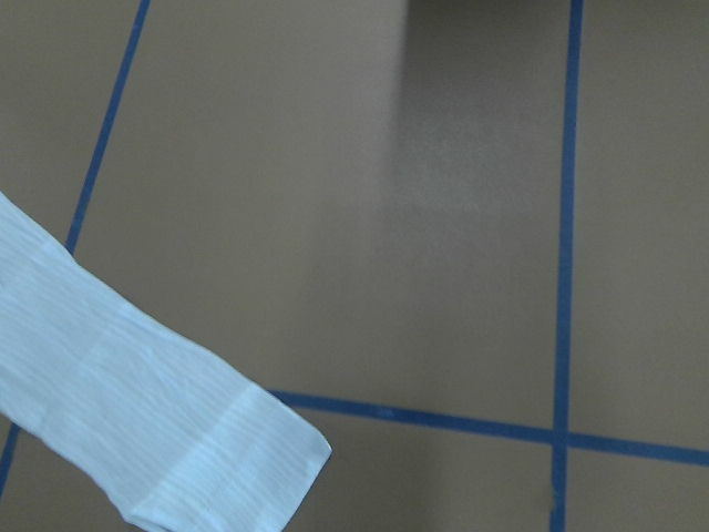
**Tell me the distance from the viewpoint to pixel [230, 441]. In meters, please. Format: JSON**
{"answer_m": 0.372}

**I want to know how far pixel [290, 458] is from the camera. In meters, please. Format: JSON**
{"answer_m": 0.364}

**Which is the more distant of pixel [390, 29] and pixel [451, 253]? Format: JSON**
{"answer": "pixel [390, 29]"}

